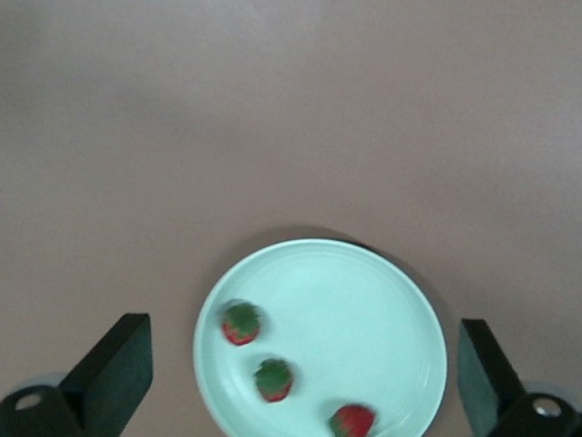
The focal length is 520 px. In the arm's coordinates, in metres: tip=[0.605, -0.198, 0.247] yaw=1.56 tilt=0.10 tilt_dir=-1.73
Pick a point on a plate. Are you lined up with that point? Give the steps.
Plate: pixel (356, 329)
Where the gripper would land: (356, 204)
Error right in the picture: about -0.001 m
Error up in the picture: about -0.103 m
Picture right, in the arm's axes = (cos(yaw), sin(yaw)) = (cos(1.56), sin(1.56)) = (0.011, 1.000)
Picture up, in the arm's axes = (-sin(yaw), cos(yaw)) = (-1.000, 0.011)
Move = error right * picture right + error up * picture up = -0.001 * (0.011, 1.000) + (-0.103) * (-1.000, 0.011) = (0.103, -0.002) m
Goal = tip + move = (0.605, -0.198) + (0.103, -0.002) = (0.708, -0.200) m
Length of the move = sqrt(0.103^2 + (-0.002)^2) = 0.103 m
Lined up (within 0.02 m)? 0.103 >= 0.02, so no
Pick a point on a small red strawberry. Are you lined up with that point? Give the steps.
Small red strawberry: pixel (272, 376)
Where the gripper would land: (356, 204)
Error right in the picture: about -0.068 m
Error up in the picture: about -0.136 m
Picture right, in the arm's axes = (cos(yaw), sin(yaw)) = (cos(1.56), sin(1.56)) = (0.011, 1.000)
Picture up, in the arm's axes = (-sin(yaw), cos(yaw)) = (-1.000, 0.011)
Move = error right * picture right + error up * picture up = -0.068 * (0.011, 1.000) + (-0.136) * (-1.000, 0.011) = (0.135, -0.069) m
Goal = tip + move = (0.605, -0.198) + (0.135, -0.069) = (0.740, -0.267) m
Length of the move = sqrt(0.135^2 + (-0.069)^2) = 0.152 m
Lined up (within 0.02 m)? 0.152 >= 0.02, so no
